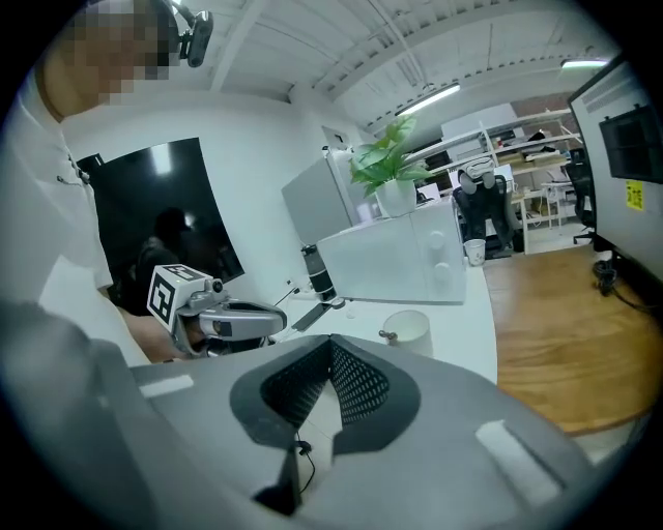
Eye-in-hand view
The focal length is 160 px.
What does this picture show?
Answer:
It shows a wide-angle view from a gripper in an office, with a person on the left and a desk with a plant and a mug ahead.
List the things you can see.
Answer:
A person, a gripper device with a marker cube, a potted plant, a mug, a paper cup, a desk, a wooden table, screens, a chair and shelves.
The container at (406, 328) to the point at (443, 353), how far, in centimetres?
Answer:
around 11.0 centimetres
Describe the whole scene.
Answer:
A person in a white shirt stands at the left of a bright office, with a gripper device carrying a black-and-white marker cube near their arm. A white desk holds a potted plant, a mug and a dark cylindrical item, with a wooden table to the right. Shelves and an office chair are in the background, and gripper jaws fill the bottom of the view.
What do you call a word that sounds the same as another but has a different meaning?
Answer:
A homophone
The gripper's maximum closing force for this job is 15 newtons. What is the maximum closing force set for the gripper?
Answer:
15 newtons
